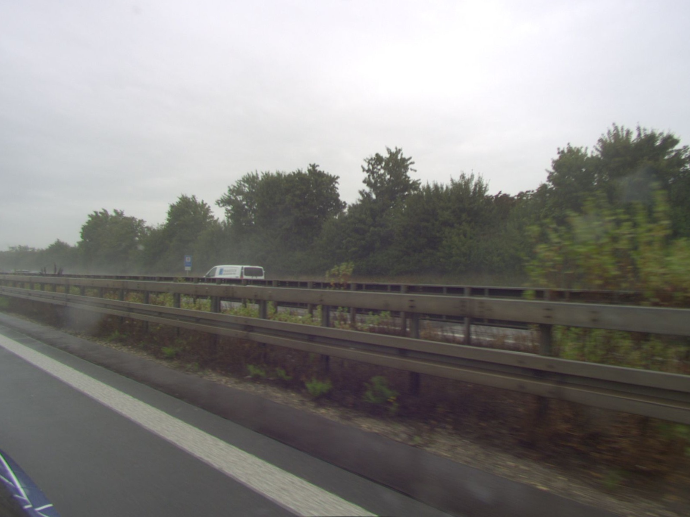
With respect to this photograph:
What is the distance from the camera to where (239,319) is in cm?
1175

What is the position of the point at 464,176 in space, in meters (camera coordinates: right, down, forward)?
(9.64, -6.46, 34.66)

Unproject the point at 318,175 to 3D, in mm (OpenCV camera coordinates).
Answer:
(-2754, -8321, 44188)

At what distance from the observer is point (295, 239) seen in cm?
4358

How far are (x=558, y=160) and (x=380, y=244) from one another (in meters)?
15.0

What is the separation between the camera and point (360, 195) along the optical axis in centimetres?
3844

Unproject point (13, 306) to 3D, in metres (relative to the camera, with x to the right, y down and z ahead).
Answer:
(-11.41, 1.61, 14.91)

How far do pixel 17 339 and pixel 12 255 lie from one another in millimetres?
7191

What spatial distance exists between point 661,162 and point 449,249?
520 inches

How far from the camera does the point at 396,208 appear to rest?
3805 cm

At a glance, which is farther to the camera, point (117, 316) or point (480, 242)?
point (480, 242)

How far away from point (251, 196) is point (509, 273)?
30.8 metres

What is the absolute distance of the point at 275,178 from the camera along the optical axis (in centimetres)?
5216

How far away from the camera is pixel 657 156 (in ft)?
81.0

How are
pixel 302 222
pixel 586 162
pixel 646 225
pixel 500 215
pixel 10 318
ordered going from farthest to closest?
1. pixel 302 222
2. pixel 500 215
3. pixel 586 162
4. pixel 646 225
5. pixel 10 318

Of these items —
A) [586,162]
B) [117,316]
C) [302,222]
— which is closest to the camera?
[117,316]

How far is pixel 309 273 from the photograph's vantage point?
41.0 metres

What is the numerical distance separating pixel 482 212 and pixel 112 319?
28.7 m

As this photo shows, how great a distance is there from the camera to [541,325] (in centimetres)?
365

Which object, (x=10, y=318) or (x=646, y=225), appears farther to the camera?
(x=646, y=225)

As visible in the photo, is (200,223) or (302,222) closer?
(302,222)

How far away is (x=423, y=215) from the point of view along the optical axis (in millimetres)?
32839

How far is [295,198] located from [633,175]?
29.4 meters
